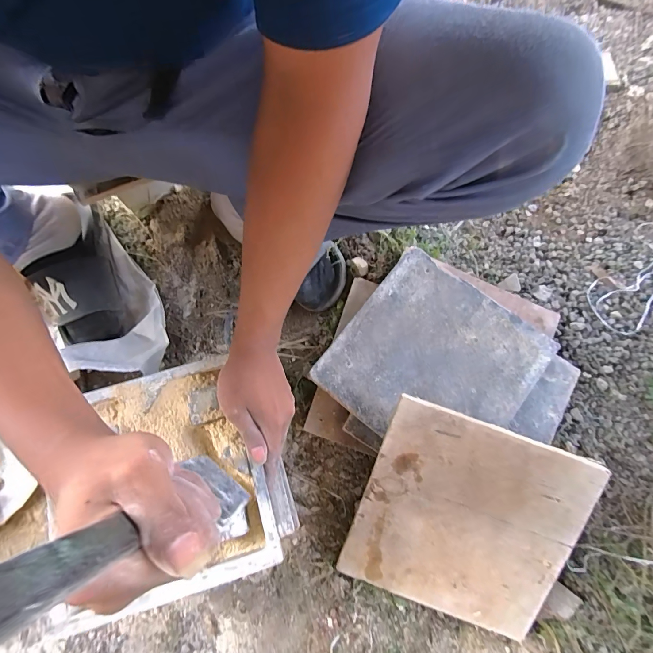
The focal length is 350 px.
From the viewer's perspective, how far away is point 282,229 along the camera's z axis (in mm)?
288

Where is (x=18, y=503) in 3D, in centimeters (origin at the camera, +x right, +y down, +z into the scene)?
(-40.9, 23.4, 45.9)

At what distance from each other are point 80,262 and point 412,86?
50.3 cm

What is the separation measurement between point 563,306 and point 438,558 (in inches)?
16.27

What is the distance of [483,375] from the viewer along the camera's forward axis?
465 millimetres

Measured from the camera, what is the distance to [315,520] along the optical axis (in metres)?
0.485

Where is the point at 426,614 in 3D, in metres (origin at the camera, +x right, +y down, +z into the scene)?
(0.130, 0.376, 0.453)

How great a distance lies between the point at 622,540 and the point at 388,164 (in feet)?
1.836

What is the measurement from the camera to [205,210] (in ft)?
1.994

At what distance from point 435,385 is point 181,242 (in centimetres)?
46.9

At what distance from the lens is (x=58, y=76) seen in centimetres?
30.0

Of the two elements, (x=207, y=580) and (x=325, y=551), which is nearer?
(x=207, y=580)

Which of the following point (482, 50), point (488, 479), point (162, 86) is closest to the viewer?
point (482, 50)

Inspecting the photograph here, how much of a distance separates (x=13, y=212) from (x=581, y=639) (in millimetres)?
911

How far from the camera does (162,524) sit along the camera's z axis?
0.168 m

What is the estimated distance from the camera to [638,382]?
0.514 meters

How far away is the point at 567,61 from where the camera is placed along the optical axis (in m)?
0.220

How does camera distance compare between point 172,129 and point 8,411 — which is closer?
point 8,411

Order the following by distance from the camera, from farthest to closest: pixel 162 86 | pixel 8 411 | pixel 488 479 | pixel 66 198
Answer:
pixel 66 198
pixel 488 479
pixel 162 86
pixel 8 411

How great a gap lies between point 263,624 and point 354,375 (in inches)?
13.32

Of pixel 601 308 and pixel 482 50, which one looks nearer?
pixel 482 50

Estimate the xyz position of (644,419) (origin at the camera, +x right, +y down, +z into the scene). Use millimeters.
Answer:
(464, 135, 505)

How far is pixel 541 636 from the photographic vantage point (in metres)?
0.436
